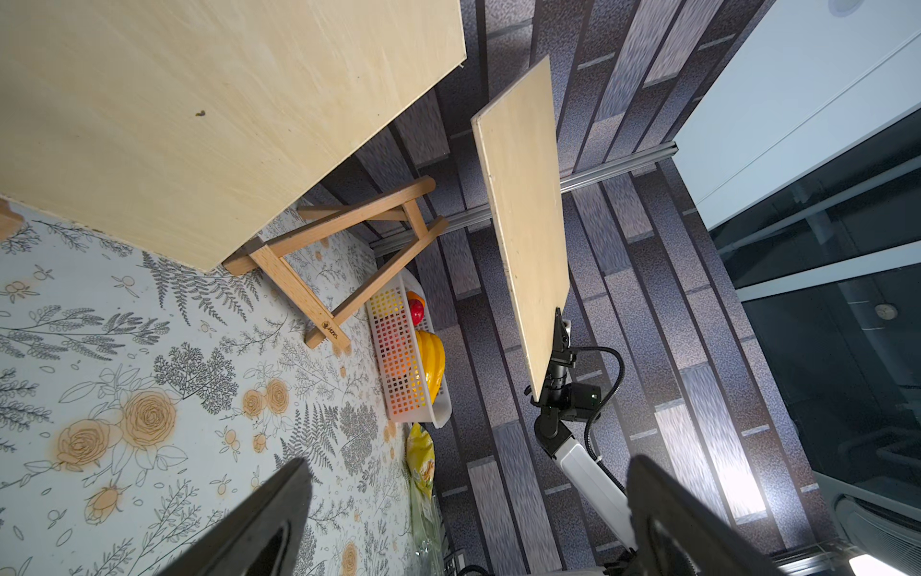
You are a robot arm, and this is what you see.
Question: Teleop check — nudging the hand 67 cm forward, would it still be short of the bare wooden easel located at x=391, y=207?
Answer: No.

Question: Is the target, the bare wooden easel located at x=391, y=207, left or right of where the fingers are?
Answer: left

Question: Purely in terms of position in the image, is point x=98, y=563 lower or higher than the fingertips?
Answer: Lower.

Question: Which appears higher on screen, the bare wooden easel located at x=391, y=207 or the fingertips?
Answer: The bare wooden easel located at x=391, y=207.

